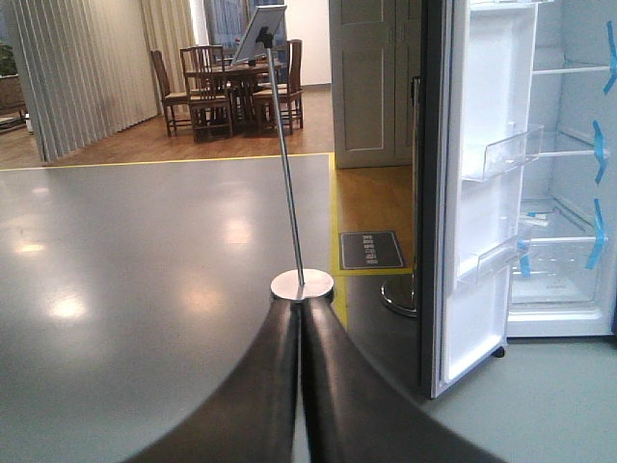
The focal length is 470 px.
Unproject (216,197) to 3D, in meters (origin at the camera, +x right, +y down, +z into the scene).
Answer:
(-0.573, -0.101, 3.437)

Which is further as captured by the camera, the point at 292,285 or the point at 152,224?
the point at 152,224

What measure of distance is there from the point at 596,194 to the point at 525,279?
1.157ft

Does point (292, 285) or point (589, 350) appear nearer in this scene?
point (589, 350)

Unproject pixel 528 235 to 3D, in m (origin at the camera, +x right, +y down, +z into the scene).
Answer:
(0.730, 0.077, 1.512)

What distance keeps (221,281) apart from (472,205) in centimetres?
131.8

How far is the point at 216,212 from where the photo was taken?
3116 millimetres

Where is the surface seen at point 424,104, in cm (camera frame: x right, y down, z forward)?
(29.8, -24.8, 111.5)

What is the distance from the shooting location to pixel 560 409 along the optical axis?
4.295 feet

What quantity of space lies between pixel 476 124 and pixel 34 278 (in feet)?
7.213

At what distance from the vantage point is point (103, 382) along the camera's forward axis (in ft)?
5.230

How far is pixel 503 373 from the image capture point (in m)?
1.458

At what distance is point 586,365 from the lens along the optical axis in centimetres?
146.3

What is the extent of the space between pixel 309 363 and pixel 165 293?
2152mm

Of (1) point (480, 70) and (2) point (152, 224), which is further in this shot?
(2) point (152, 224)

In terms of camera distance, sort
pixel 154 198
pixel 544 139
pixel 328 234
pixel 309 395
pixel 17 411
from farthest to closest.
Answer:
pixel 154 198 > pixel 328 234 > pixel 544 139 > pixel 17 411 > pixel 309 395

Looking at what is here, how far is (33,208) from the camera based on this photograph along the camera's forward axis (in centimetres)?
349.0

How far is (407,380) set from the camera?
4.811 ft

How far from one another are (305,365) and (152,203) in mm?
3480

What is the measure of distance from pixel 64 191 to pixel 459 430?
3541mm

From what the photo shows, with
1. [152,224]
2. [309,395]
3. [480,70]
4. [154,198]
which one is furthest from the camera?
[154,198]

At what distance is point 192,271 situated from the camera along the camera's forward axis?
7.658 feet

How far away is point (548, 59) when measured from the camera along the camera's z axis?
170.8cm
